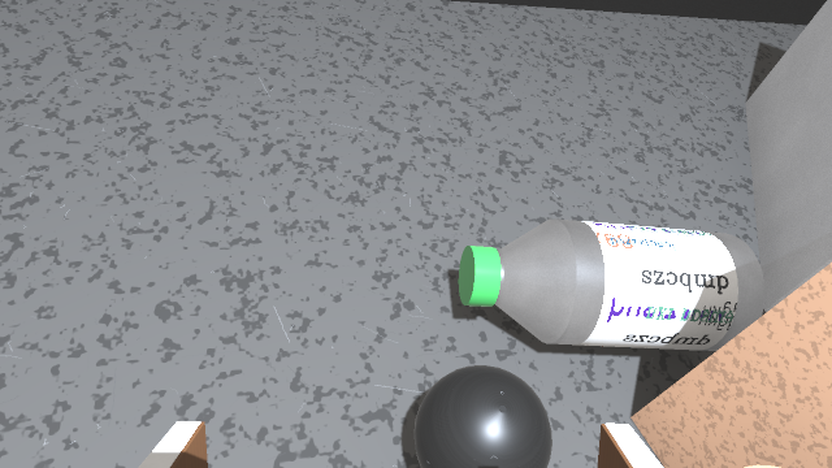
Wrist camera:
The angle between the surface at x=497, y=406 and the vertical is 84°.
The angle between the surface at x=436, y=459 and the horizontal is 70°.
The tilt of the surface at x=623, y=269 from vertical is 68°.
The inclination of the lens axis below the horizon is 50°.
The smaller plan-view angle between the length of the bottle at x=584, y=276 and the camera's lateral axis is 3°.
